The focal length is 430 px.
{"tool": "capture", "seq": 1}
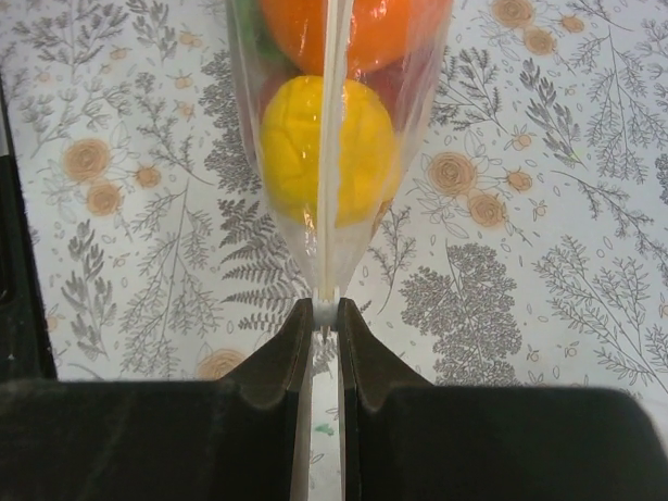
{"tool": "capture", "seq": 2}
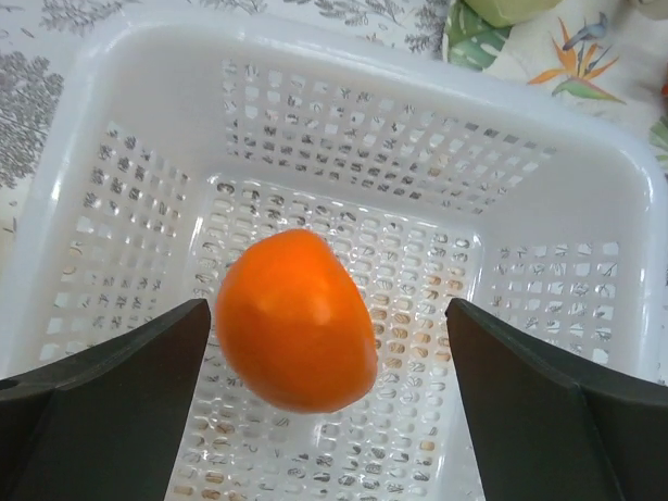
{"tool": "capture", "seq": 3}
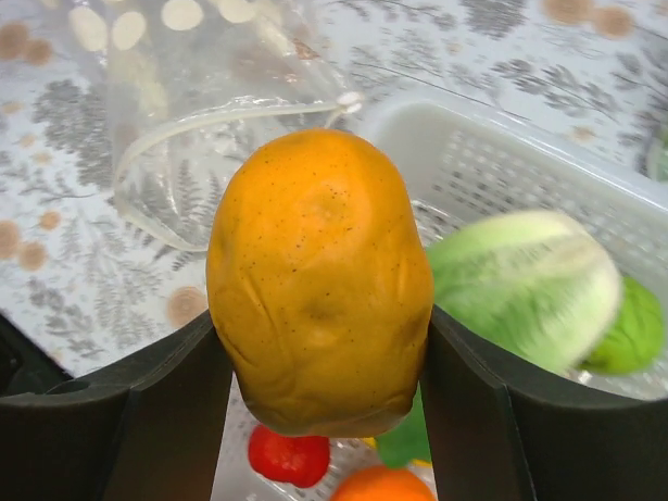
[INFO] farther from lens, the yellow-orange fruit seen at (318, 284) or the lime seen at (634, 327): lime
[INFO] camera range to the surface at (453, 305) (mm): 204
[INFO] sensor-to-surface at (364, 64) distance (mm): 389
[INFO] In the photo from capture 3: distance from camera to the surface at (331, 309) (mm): 104
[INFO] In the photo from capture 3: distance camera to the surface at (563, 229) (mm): 236
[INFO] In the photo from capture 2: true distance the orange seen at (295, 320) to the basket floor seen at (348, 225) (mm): 118
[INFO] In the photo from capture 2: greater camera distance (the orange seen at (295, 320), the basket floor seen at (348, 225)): basket floor
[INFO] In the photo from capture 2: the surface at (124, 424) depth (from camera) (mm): 89
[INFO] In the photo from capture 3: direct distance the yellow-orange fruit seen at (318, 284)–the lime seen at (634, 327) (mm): 235
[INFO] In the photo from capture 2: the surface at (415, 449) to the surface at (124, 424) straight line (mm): 221
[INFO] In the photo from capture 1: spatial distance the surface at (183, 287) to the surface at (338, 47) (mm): 243
